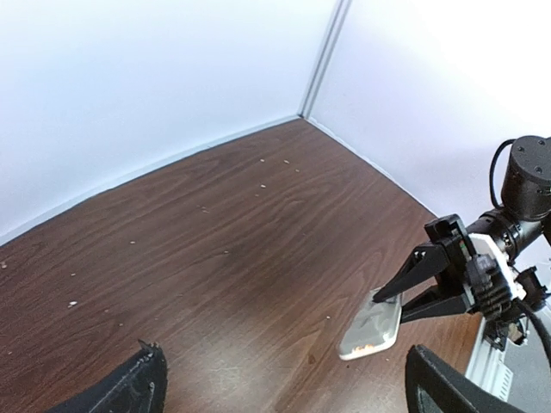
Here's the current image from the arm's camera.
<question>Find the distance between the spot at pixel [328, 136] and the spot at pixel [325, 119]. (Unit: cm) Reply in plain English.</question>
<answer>Straight-line distance, the spot at pixel [328, 136] to the spot at pixel [325, 119]: 9.5 centimetres.</answer>
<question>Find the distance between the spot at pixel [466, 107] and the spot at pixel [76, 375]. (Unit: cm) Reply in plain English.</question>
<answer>Straight-line distance, the spot at pixel [466, 107] to the spot at pixel [76, 375]: 90.0 centimetres.</answer>
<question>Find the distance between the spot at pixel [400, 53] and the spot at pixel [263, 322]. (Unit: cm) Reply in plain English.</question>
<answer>Straight-line distance, the spot at pixel [400, 53] to the spot at pixel [263, 322]: 69.5 centimetres.</answer>
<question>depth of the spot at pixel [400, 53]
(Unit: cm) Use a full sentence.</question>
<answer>In this image, the depth of the spot at pixel [400, 53] is roughly 62.2 centimetres.</answer>
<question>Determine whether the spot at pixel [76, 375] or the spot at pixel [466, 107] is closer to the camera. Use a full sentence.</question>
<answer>Of the spot at pixel [76, 375] and the spot at pixel [466, 107], the lower depth value goes to the spot at pixel [76, 375].</answer>
